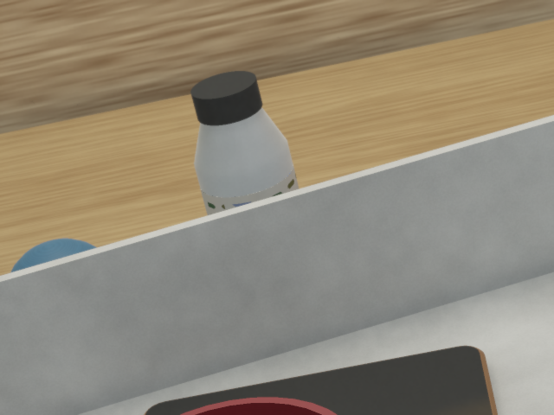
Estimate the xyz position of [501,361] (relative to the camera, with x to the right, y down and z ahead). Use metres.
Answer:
(0.093, 0.064, 0.665)

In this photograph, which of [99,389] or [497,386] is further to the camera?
[99,389]

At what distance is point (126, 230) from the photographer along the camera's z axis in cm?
86.9

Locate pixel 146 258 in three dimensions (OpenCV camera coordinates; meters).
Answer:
(-0.055, 0.022, 0.680)

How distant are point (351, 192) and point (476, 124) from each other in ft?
0.735

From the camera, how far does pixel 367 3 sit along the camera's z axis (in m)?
1.028

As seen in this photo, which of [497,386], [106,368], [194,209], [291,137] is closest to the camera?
[497,386]

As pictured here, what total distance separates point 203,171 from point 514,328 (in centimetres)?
15.3

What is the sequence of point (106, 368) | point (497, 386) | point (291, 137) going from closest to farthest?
point (497, 386) → point (106, 368) → point (291, 137)

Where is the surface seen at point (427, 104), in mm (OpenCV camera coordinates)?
(87, -60, 933)

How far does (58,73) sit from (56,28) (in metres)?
0.030

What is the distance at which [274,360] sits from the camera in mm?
707

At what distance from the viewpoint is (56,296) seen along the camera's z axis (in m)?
0.678

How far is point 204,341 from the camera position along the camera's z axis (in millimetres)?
701

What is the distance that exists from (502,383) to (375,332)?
77 millimetres

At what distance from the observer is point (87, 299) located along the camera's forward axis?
2.237 feet

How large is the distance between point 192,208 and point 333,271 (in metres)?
0.191

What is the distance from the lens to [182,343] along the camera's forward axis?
699 mm

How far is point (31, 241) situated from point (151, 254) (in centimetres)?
22.0

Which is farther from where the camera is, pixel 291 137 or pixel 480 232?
pixel 291 137

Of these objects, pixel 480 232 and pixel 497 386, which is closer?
pixel 497 386

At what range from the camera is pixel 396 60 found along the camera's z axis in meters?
1.006

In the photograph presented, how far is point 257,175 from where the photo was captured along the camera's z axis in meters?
0.710
